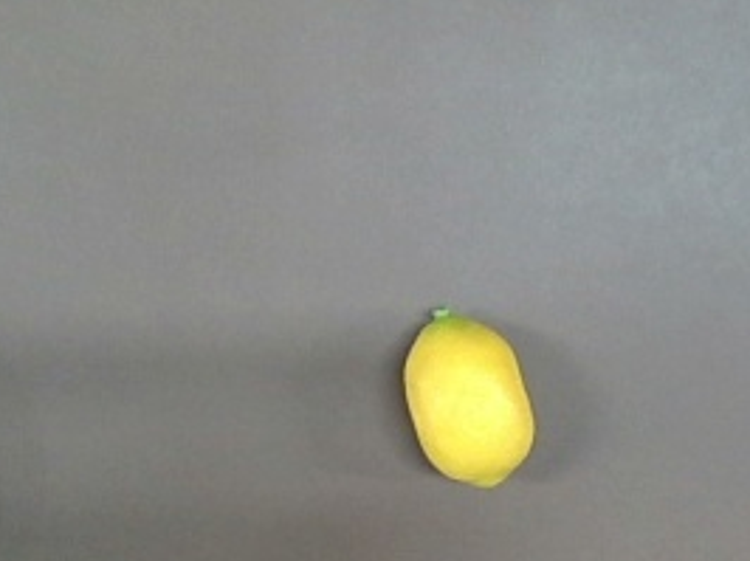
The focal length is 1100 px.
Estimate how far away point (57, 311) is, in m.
0.582
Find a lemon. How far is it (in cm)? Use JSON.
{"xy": [463, 376], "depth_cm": 53.6}
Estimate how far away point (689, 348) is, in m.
0.583
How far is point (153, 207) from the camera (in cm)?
57.1
